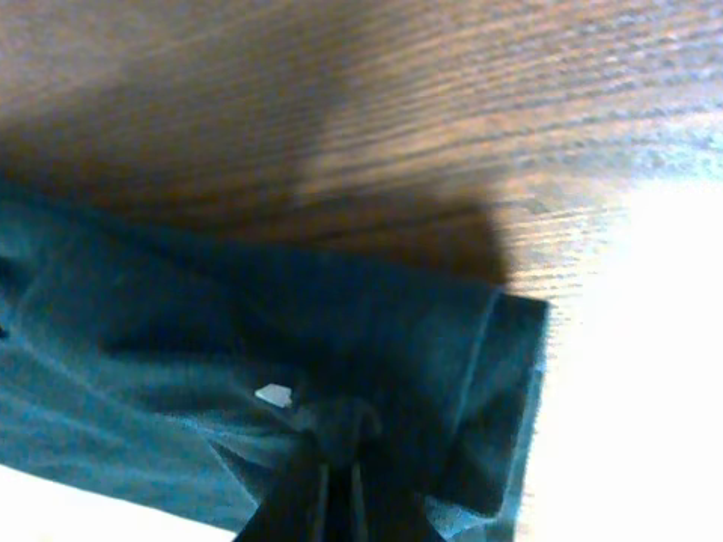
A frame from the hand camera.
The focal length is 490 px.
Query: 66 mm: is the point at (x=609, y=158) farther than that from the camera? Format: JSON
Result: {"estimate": true}
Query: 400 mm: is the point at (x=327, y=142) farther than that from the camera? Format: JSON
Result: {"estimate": false}
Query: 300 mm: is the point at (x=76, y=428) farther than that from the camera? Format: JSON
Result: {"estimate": false}
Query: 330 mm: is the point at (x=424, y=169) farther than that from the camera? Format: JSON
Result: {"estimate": false}
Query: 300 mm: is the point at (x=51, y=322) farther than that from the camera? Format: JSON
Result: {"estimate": false}
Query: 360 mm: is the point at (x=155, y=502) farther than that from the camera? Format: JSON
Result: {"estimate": false}
